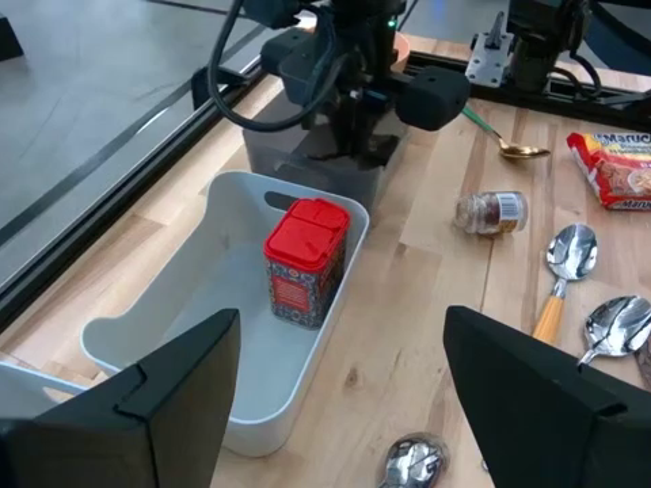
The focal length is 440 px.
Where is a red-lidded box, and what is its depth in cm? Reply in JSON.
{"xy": [305, 243], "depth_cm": 31.3}
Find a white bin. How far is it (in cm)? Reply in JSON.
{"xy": [212, 279], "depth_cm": 39.5}
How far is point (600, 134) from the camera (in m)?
0.517
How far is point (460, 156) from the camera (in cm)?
53.4
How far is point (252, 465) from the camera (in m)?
0.293
